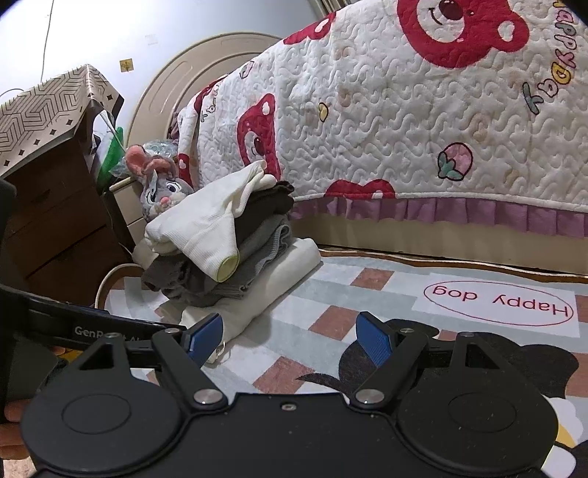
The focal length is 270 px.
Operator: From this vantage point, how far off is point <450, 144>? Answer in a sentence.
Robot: The scene depth at point <450, 144> is 15.2 in.
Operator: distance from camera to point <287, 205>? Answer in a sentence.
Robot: Along the camera's viewing axis, point <287, 205> is 24.2 in out.
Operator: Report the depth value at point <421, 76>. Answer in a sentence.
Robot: From the lens, point <421, 76> is about 14.2 in away.
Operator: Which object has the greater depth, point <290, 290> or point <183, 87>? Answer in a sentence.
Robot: Between point <290, 290> and point <183, 87>, the one lying at greater depth is point <183, 87>.
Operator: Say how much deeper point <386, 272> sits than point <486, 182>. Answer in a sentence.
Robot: The front-to-back separation from point <486, 182> back to point <386, 272> is 6.4 in.
